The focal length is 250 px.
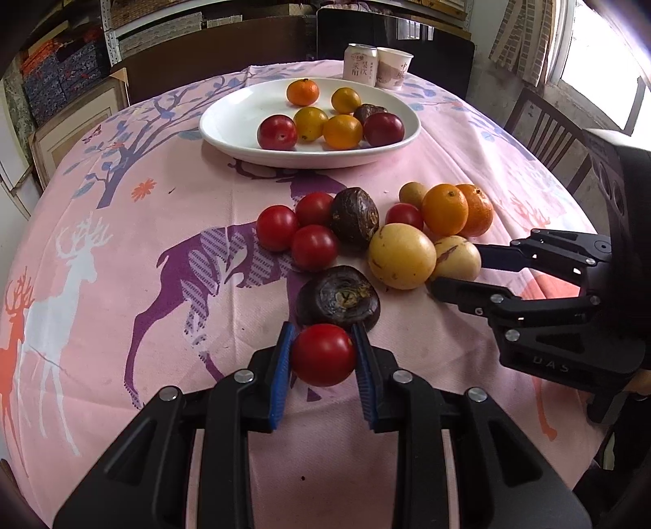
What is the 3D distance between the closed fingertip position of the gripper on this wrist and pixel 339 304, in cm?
1.8

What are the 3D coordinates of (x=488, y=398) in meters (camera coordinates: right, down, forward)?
(0.055, 0.043, 0.060)

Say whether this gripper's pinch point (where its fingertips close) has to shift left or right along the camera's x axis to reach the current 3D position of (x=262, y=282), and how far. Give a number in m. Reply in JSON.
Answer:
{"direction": "left", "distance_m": 0.039}

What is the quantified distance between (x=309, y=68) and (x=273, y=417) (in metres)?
0.63

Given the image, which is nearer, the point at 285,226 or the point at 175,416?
the point at 175,416

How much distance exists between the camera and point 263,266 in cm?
16.7

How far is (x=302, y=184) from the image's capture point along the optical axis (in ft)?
0.68

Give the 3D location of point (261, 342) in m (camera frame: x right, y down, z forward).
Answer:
(-0.035, 0.043, 0.140)

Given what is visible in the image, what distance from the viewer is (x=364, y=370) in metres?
0.09

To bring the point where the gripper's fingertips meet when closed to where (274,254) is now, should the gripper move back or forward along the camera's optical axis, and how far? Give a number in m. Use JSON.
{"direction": "forward", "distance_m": 0.043}

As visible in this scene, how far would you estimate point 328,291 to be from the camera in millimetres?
135

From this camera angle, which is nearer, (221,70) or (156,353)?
(156,353)

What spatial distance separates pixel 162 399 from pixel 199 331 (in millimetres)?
84

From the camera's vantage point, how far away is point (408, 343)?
0.465 ft

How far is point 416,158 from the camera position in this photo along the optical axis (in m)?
0.25

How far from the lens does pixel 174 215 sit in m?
0.19

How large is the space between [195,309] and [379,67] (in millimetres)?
503

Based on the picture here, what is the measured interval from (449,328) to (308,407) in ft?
0.33

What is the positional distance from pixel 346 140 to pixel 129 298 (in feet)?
0.76

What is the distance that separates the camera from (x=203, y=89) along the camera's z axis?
1.221ft

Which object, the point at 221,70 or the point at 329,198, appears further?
the point at 221,70

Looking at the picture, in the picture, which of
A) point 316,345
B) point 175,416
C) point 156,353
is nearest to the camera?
point 175,416

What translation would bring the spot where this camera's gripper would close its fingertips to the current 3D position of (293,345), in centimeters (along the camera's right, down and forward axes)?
(-1.2, -0.1, -2.5)

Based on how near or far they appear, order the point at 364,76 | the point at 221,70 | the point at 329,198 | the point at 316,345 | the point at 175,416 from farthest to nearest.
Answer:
the point at 221,70 → the point at 364,76 → the point at 329,198 → the point at 316,345 → the point at 175,416

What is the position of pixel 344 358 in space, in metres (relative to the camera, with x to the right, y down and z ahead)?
(0.009, 0.038, 0.100)

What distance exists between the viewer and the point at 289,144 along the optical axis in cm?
20.7

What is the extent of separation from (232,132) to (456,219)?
251mm
